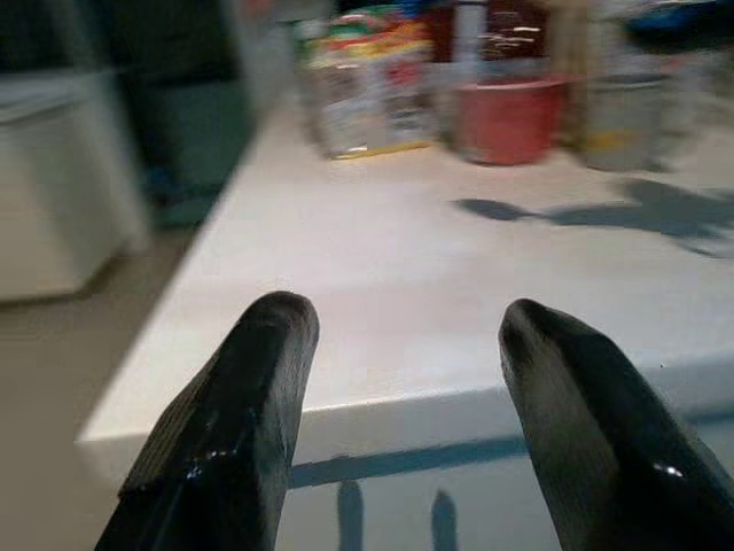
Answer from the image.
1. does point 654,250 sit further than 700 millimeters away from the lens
No.
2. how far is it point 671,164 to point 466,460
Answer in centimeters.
37.7 centimeters.
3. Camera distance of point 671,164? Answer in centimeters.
45.3 centimeters.
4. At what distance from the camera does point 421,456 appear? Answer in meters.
0.242 meters.
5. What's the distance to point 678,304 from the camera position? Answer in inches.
10.1 inches.
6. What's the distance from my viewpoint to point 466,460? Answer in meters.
0.251 meters.
